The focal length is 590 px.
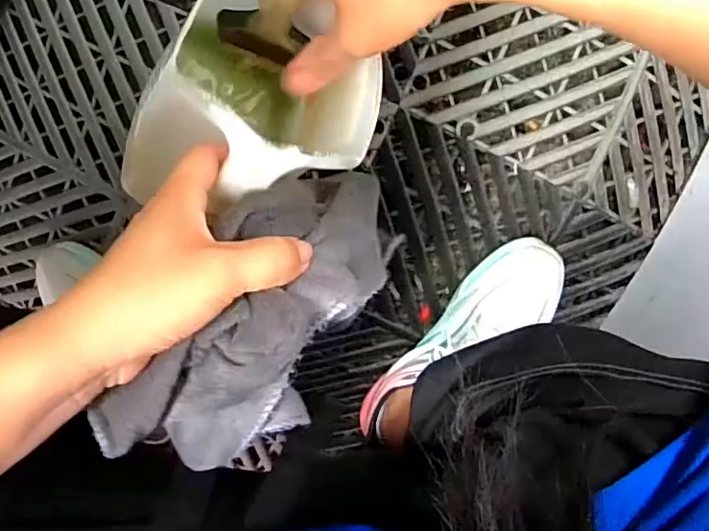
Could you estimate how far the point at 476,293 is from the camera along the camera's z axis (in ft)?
1.78

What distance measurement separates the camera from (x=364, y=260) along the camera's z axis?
0.31 m

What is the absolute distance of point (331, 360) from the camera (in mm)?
599

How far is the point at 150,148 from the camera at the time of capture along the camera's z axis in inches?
13.62

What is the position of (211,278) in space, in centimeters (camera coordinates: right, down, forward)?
(-5.7, 0.6, 23.2)

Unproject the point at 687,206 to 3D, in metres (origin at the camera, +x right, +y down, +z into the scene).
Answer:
(0.339, -0.035, 0.524)

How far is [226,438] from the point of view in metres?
0.28

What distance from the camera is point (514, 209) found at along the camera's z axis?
21.72 inches

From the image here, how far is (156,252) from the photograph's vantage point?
229 mm

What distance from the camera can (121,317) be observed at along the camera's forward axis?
0.704 feet

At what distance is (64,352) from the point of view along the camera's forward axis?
20.7cm

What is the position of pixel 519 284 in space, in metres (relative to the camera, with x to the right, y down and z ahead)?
(0.155, 0.023, 0.535)
